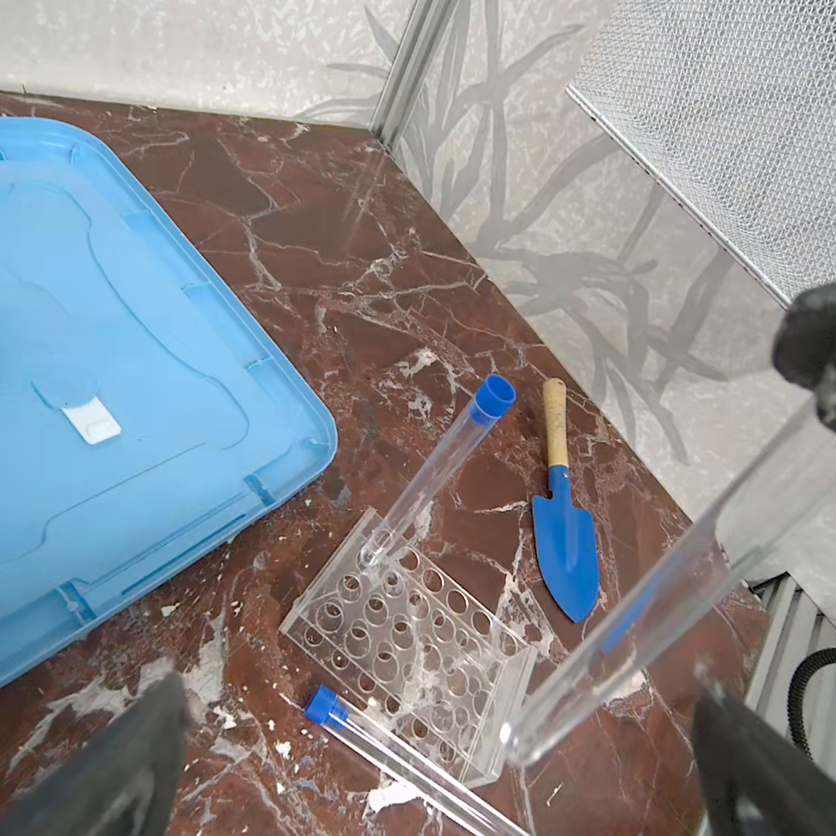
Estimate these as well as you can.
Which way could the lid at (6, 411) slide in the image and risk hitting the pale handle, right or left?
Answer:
Right
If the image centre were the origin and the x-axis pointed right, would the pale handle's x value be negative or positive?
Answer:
Positive
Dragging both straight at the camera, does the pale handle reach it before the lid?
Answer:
No
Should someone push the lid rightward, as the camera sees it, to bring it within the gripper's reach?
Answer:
Yes
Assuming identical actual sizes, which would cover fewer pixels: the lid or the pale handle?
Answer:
The pale handle
